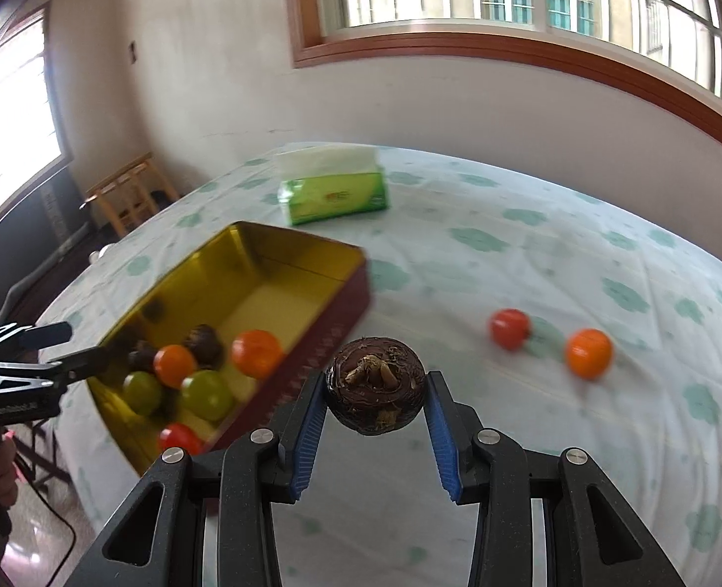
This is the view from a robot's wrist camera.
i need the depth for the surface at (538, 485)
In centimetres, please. 5.9 cm
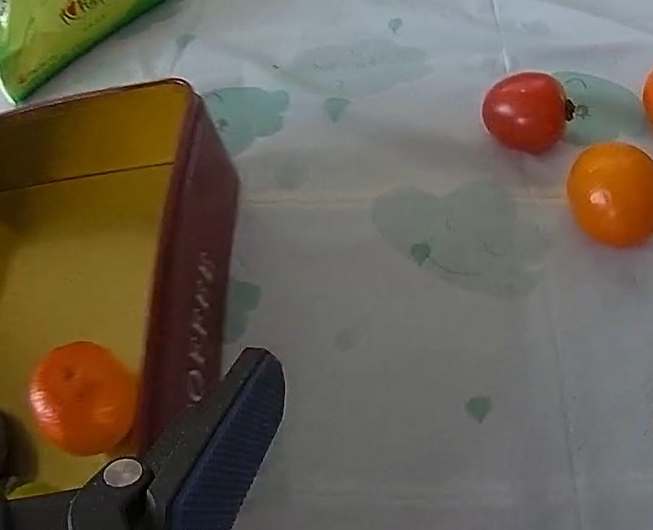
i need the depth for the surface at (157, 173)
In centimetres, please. 24.4 cm
